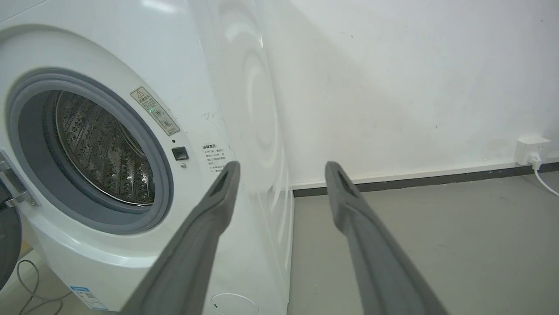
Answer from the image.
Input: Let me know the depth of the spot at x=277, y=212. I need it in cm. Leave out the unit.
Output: 55.0
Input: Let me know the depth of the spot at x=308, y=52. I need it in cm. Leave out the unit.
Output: 71.6
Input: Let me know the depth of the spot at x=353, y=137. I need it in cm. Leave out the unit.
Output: 82.0
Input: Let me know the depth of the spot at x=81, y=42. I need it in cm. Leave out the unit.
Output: 28.7
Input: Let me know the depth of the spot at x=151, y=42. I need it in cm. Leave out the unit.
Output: 26.4
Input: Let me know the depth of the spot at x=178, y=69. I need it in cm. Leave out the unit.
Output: 27.4
